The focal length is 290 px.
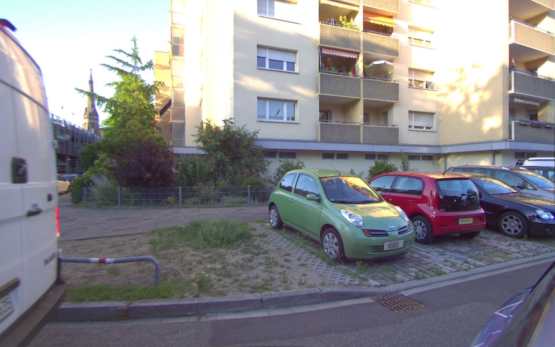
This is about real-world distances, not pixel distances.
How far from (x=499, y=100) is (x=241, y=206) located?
16.2 metres

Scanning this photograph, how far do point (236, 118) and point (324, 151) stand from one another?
5.51 m

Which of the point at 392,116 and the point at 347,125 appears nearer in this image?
the point at 347,125

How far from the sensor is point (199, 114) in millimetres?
25147

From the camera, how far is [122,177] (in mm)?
10749

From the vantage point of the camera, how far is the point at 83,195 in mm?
12252

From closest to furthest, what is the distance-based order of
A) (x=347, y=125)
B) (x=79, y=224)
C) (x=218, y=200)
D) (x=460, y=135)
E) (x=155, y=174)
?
(x=79, y=224), (x=155, y=174), (x=218, y=200), (x=347, y=125), (x=460, y=135)

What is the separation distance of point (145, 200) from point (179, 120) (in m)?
14.7

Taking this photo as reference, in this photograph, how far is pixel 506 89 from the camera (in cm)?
1618

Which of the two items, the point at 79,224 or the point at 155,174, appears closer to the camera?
the point at 79,224

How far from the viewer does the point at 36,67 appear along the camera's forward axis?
2.44 metres

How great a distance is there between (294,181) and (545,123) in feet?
61.8

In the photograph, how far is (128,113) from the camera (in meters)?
28.3

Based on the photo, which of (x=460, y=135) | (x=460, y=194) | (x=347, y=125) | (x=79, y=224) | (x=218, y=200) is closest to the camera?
(x=460, y=194)

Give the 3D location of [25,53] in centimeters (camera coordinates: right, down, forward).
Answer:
(-195, -89, 225)

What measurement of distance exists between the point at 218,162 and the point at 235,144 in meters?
1.38

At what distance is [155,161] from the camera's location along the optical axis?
36.0ft

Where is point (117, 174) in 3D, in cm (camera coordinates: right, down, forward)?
(-588, 17, 1080)

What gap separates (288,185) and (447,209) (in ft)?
11.4

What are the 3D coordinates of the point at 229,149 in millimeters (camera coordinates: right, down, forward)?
(-2118, -925, 13665)

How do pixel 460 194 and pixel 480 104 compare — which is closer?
pixel 460 194

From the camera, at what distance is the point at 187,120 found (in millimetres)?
24815

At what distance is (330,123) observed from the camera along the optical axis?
16.5m
